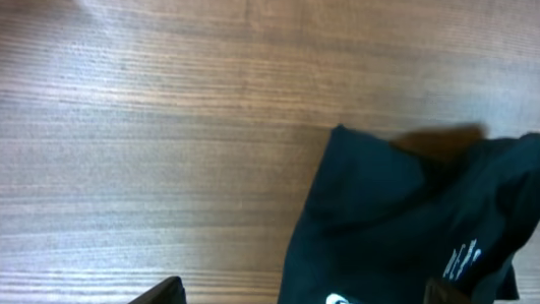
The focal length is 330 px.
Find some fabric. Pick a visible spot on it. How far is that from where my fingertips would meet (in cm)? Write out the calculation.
Where the fingertips would meet: at (304, 293), depth ≈ 9.5 cm
Fabric: at (410, 220), depth ≈ 25.0 cm
Forward = object depth − fingertip depth = 25.0 − 9.5 = 15.5 cm
Right of the fingertips ≈ 7.9 cm
Down from the fingertips ≈ -0.1 cm
Straight-line distance = √(forward² + right² + down²) = √(15.5² + 7.9² + (-0.1)²) = 17.4 cm
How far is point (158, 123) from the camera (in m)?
0.22
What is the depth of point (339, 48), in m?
0.23
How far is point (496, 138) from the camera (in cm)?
23.9
